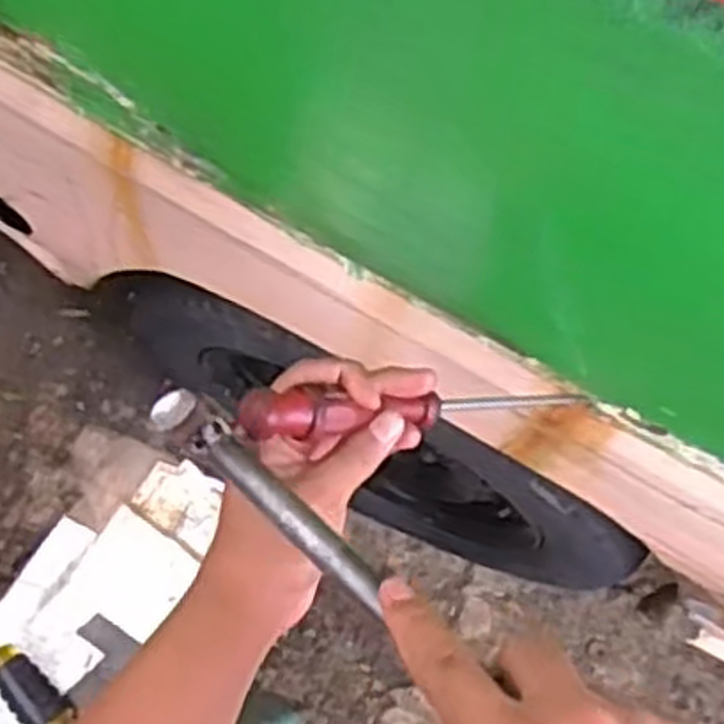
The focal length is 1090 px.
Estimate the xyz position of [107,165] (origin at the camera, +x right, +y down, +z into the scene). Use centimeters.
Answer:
(-15.7, -12.1, 66.1)

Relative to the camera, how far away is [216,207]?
2.064ft

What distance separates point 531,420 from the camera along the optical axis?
0.671 m

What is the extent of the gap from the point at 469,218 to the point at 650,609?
432 mm

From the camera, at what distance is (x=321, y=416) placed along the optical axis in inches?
19.52

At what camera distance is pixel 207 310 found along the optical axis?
3.052 ft

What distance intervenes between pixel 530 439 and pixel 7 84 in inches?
15.34

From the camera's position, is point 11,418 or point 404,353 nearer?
point 404,353

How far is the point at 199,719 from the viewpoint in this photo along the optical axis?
1.534 feet

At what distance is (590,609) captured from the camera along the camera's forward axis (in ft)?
4.399

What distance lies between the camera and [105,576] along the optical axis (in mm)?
855

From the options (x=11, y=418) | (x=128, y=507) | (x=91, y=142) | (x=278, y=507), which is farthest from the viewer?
(x=11, y=418)

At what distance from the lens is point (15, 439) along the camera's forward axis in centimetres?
129.9

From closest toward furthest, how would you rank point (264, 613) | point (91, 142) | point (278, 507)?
point (278, 507), point (264, 613), point (91, 142)

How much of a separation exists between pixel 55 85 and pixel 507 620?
3.066 feet

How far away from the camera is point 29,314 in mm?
1339

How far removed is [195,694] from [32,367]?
3.093ft

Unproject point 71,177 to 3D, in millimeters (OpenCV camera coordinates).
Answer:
(-194, -123, 719)

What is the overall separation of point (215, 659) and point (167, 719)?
0.104 feet

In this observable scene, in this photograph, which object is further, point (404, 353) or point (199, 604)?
point (404, 353)

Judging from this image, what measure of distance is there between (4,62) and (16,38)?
4.3 cm

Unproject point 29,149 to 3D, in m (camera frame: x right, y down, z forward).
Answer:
(-0.221, -0.141, 0.711)

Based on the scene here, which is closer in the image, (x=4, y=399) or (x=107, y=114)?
(x=107, y=114)
